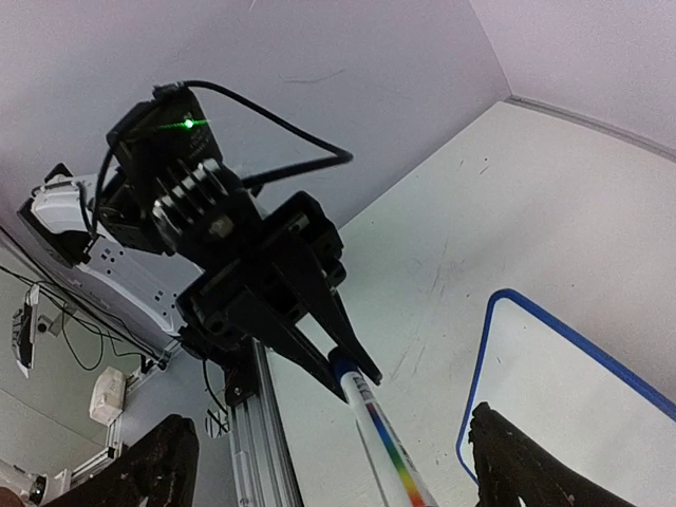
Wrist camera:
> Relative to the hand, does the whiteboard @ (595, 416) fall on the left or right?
right
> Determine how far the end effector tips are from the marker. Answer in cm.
2.7
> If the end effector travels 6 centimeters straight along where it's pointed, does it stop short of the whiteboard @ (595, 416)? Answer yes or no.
no
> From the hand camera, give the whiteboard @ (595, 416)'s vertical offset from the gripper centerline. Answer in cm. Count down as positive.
6.3
